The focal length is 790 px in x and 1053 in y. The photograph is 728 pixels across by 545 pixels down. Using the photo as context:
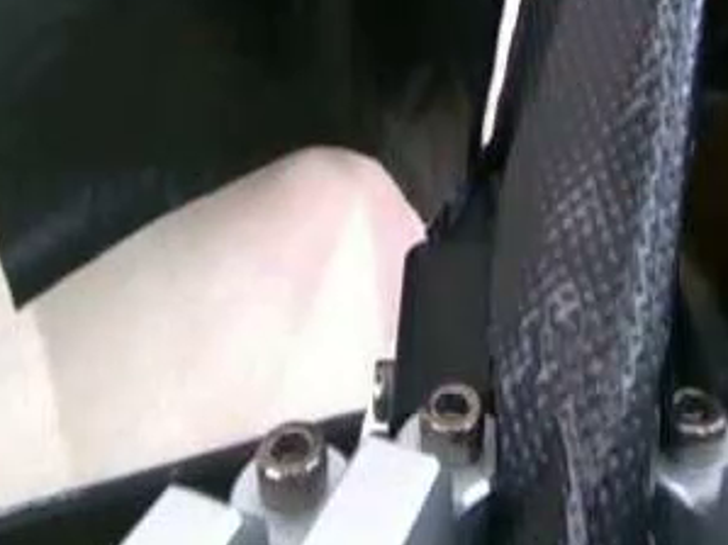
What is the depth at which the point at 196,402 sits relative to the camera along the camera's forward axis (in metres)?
0.523

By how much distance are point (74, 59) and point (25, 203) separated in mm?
52

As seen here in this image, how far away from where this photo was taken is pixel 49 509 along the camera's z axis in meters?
0.511

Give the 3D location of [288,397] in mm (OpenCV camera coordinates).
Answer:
(-48, 63, 547)

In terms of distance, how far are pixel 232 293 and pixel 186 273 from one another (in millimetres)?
31

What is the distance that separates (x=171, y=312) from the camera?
489 millimetres

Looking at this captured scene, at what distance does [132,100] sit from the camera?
376 millimetres

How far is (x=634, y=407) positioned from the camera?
8.6cm

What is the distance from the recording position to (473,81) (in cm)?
36.8

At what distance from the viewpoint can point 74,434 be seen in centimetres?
49.9

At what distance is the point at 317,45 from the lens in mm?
433

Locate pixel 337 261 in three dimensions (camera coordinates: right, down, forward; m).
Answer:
(-0.015, -0.005, 0.514)

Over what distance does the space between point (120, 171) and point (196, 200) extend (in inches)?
1.96

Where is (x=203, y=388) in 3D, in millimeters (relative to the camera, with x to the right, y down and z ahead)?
(-100, 55, 520)

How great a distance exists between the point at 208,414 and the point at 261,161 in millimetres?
151

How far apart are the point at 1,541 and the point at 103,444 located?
71mm

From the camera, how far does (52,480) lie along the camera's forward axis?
50.7 centimetres

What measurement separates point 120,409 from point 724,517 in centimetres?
46.6
